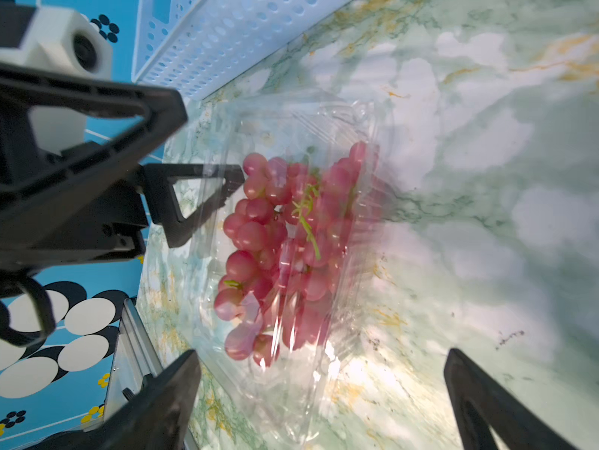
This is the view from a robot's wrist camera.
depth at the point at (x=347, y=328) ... 17.6 cm.
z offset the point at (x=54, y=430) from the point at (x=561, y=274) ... 45.4 cm.
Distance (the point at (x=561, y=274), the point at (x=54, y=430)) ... 85.3 cm.
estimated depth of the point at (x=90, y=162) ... 10.3 cm.
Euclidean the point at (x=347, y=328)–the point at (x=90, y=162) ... 16.5 cm.
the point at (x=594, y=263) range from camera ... 9.8 cm.
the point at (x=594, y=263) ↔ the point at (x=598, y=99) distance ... 6.7 cm.
